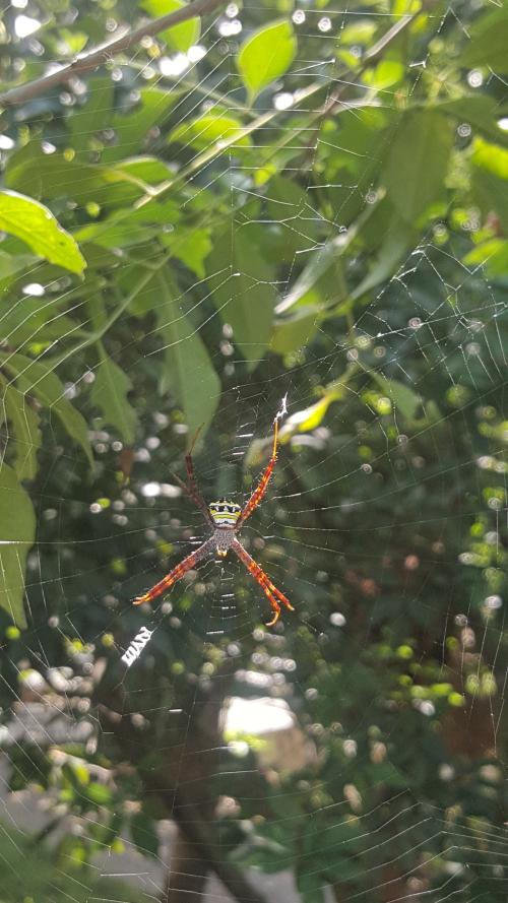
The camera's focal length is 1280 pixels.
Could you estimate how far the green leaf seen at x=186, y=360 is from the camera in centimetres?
It's 50.1 centimeters away.
